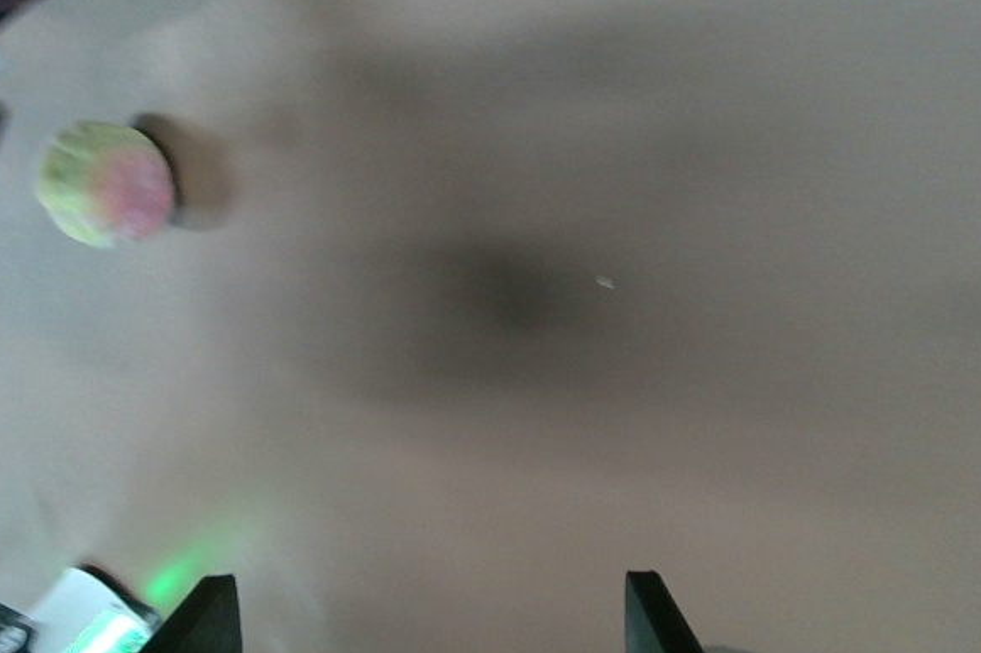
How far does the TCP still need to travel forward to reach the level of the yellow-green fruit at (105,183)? 24.2 centimetres.
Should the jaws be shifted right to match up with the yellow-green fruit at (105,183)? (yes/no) No.
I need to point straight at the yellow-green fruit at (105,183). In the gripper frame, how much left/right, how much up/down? Left: 20.8 centimetres; up: 13.0 centimetres.
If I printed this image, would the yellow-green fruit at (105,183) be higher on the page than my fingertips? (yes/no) Yes.
